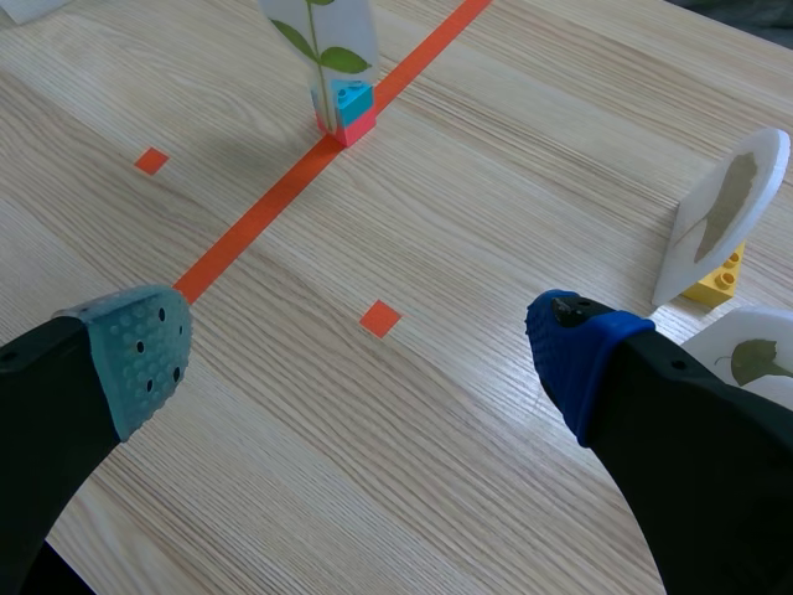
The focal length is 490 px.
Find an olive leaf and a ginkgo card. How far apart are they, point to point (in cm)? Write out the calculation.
Olive leaf: pixel (752, 356), depth ~ 23.6 cm
Ginkgo card: pixel (716, 216), depth ~ 27.1 cm
Difference across the image ~ 7.5 cm
Depth difference = 27.1 - 23.6 = 3.5 cm
Total distance = sqrt(difference across the image**2 + depth difference**2) = sqrt(7.5**2 + 3.5**2) = 8.3 cm
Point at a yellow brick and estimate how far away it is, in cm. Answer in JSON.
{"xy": [711, 290], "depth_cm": 29.7}
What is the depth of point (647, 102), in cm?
38.7
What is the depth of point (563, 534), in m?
0.260
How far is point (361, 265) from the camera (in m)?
0.328
